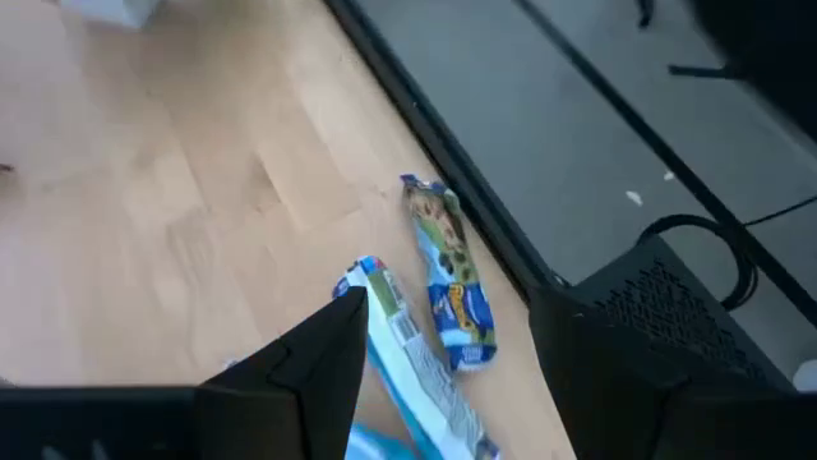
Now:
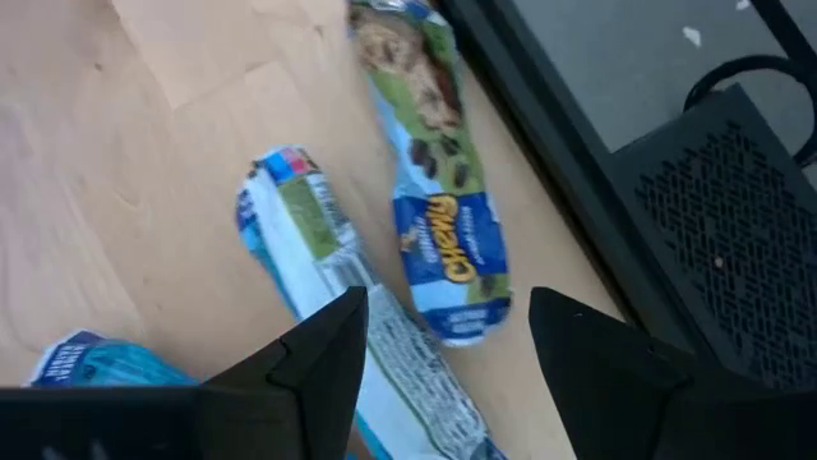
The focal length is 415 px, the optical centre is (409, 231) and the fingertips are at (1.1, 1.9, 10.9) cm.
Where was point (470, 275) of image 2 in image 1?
[472, 328]
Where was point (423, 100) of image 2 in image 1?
[445, 233]
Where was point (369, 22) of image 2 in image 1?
[416, 194]
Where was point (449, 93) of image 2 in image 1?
[458, 231]
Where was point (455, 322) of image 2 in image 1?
[465, 354]
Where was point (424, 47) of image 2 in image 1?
[444, 207]
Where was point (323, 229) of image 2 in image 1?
[391, 300]
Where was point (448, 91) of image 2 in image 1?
[458, 229]
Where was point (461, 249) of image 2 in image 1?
[466, 314]
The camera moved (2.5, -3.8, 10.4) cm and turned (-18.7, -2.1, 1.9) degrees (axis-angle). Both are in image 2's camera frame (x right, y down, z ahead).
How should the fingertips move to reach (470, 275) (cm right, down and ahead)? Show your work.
In image 1: (472, 328)
Lens distortion: small
Corrected for the turn = (472, 328) rotated by (18.7, 2.1, -1.9) degrees = (487, 189)
Parallax in y = 189 - 275 = -86 px
Pixels from centre = 189 - 231 = -42 px
Depth = (focal length × move down - pixels from centre × move ahead) / parallax = (415 × (-3.8) - (-42) × 10.4) / (-86) = (-1577 - (-436.8)) / (-86) = -1140.2 / (-86) = 13.3 cm
Right of the camera = (x - centre x) × depth / focal length = (470 - 409) × 13.3 / 415 = 2.0 cm
Down from the camera = (y - centre y) × depth / focal length = (275 - 231) × 13.3 / 415 = 1.4 cm
From the fingertips = (right, down, depth) - fingertips = (2.0, 1.4, 13.3) - (1.1, 1.9, 10.9) = (0.9, -0.5, 2.4) cm
Is that point where the fingertips would close? no
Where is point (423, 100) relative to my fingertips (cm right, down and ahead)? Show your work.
In image 1: (445, 233)
Lens distortion: small
Corrected for the turn = (445, 233) rotated by (18.7, 2.1, -1.9) degrees = (461, 91)
Parallax in x = 461 - 423 = 38 px
Pixels from centre = 461 - 409 = 52 px
Depth = (focal length × move right - pixels from centre × move ahead) / parallax = (415 × 2.5 - 52 × 10.4) / 38 = (1037.5 - 540.8) / 38 = 496.7 / 38 = 13.1 cm
Right of the camera = (x - centre x) × depth / focal length = (423 - 409) × 13.1 / 415 = 0.4 cm
Down from the camera = (y - centre y) × depth / focal length = (100 - 231) × 13.1 / 415 = -4.1 cm
From the fingertips = (right, down, depth) - fingertips = (0.4, -4.1, 13.1) - (1.1, 1.9, 10.9) = (-0.7, -6.0, 2.2) cm
Is that point where the fingertips would close? no
